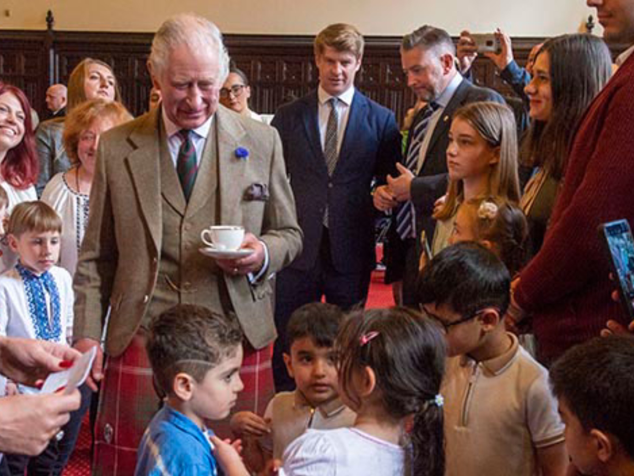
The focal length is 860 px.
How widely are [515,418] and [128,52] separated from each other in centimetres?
904

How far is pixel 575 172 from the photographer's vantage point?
2.09 m

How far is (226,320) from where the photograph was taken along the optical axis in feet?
7.66

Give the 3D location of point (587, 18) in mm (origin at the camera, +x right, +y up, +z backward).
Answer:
(3018, 2448, -9664)

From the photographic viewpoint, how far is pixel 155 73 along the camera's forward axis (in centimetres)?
238

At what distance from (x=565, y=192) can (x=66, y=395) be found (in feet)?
4.30

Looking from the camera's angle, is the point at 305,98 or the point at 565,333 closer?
the point at 565,333

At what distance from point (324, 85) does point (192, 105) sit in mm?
1957

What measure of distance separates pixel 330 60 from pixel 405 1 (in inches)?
250

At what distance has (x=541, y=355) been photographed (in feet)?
7.70

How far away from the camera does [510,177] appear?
10.3 ft

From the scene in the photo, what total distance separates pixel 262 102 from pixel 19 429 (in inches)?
368

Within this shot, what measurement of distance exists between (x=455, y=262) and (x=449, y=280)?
0.16ft

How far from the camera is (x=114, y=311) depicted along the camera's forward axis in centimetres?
242

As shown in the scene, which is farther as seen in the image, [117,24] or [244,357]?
[117,24]

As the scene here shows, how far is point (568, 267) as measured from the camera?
2.04m

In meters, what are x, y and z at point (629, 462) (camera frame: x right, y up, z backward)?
(0.55, -0.40, -1.53)

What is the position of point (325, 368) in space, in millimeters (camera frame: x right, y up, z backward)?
(23, -372, -2463)

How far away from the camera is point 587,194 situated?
77.9 inches

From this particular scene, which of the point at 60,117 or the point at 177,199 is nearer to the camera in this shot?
the point at 177,199

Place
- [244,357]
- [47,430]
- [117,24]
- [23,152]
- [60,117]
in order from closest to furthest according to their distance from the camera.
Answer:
1. [47,430]
2. [244,357]
3. [23,152]
4. [60,117]
5. [117,24]

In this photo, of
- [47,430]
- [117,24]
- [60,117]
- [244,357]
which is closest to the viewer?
[47,430]

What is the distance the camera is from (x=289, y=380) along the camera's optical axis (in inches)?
161
